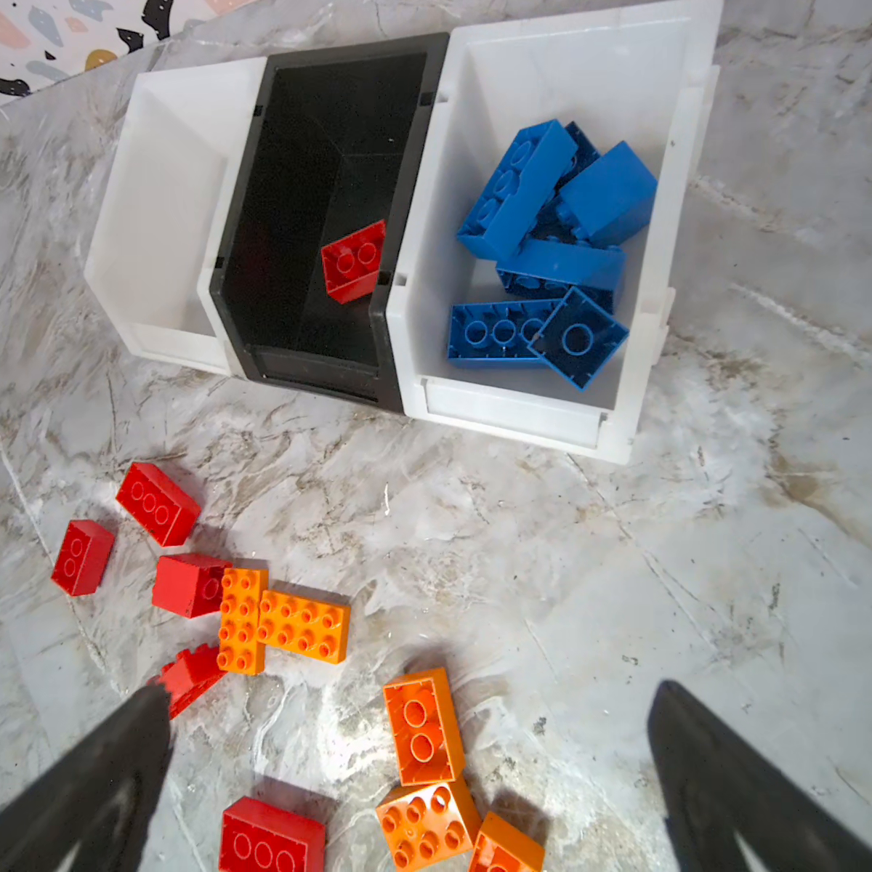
Query: Is the gripper on the left-hand side of the black bin at pixel column 330, row 158?
Result: No.
Query: If the white bin at pixel column 617, row 70 stays put, does the black bin at pixel column 330, row 158 need a nudge closer to the camera or farther from the camera to meet it?
Result: Closer.
Query: In the picture, would the blue lego at pixel column 539, row 155 be moved right or left to get to the black bin at pixel column 330, row 158?
Result: Left.
